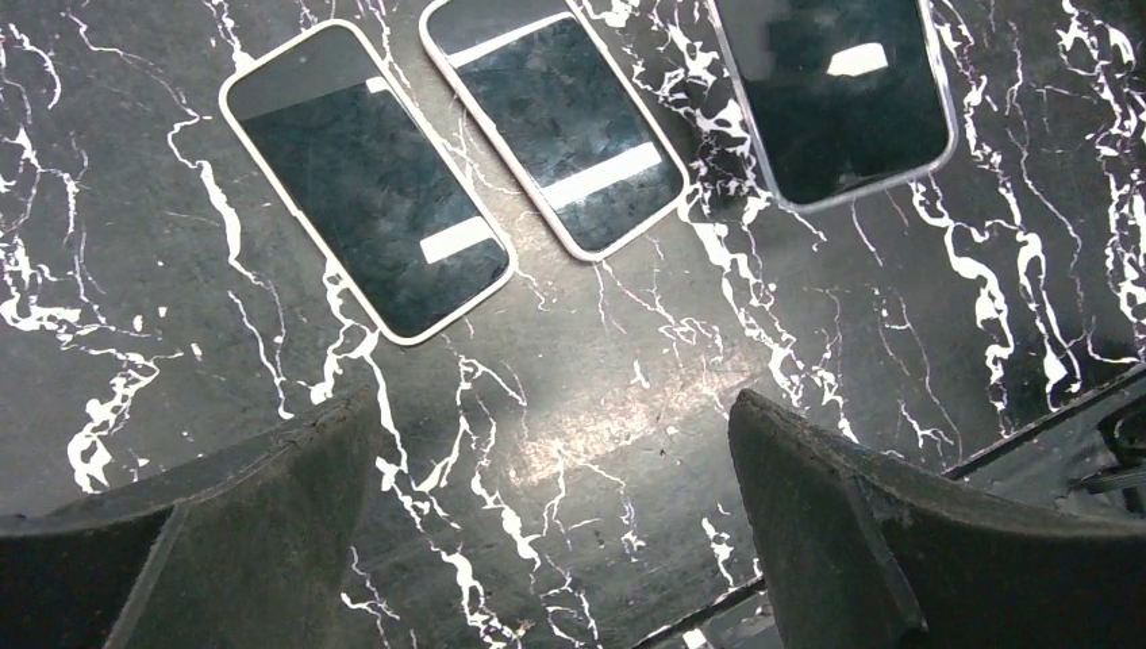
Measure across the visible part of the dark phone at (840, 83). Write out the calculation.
Physical size ≈ 7.9 cm
Edges: (746, 108), (930, 61)
Size in the image = √((930 - 746)² + (108 - 61)²) = 190 px
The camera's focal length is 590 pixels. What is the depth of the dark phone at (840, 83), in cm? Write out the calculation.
Distance from the camera = focal length × physical size / size in the image = 590 × 7.9 / 190 = 24.5 cm
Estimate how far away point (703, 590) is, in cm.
31.8
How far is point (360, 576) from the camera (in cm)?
28.7
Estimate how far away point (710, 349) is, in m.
0.320
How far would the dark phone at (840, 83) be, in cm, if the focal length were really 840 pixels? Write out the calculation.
Distance from the camera = focal length × physical size / size in the image = 840 × 7.9 / 190 = 34.9 cm
